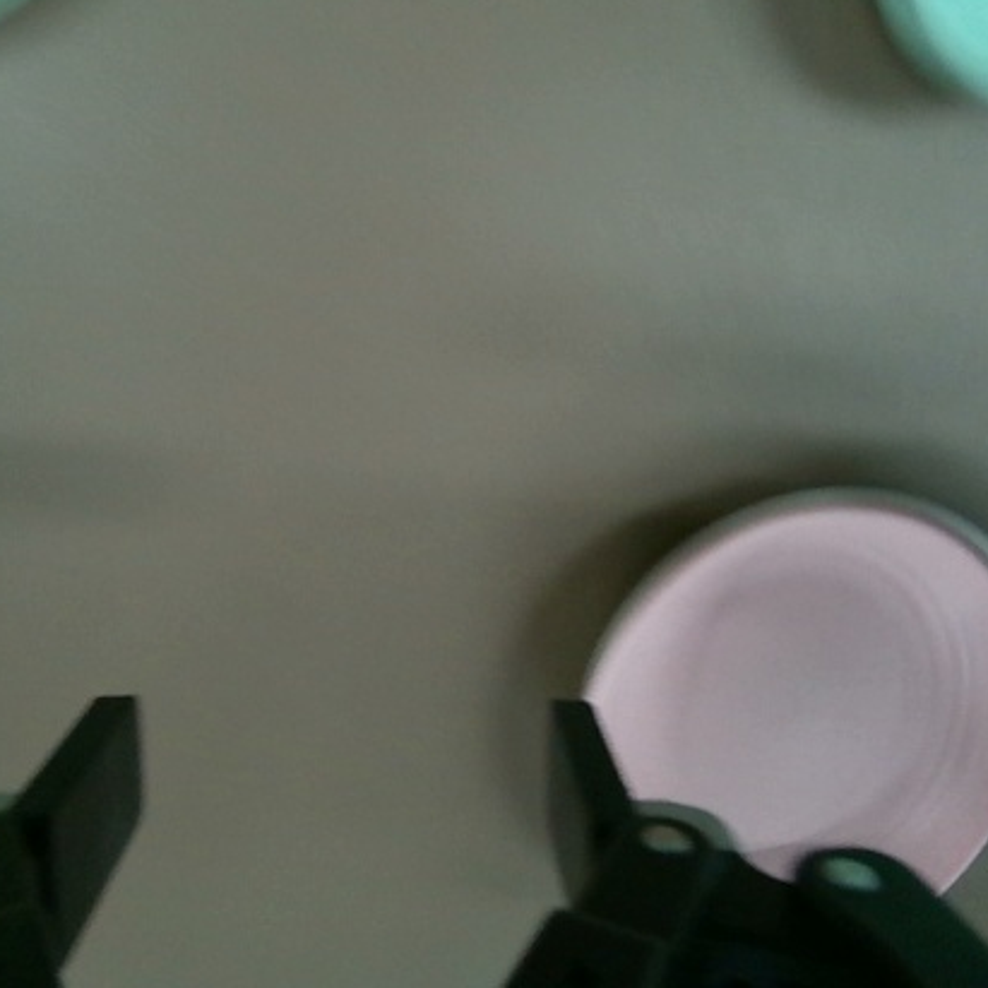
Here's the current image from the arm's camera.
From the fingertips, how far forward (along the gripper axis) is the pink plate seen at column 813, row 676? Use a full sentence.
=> Along the gripper's pointing direction, the pink plate seen at column 813, row 676 lies ahead of the fingertips by 207 millimetres.
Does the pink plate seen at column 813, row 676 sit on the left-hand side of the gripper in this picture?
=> Nope.
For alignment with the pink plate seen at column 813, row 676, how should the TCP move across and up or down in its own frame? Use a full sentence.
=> The sideways and vertical offset from the gripper's axis to the pink plate seen at column 813, row 676 is 178 millimetres to the right and 59 millimetres down.
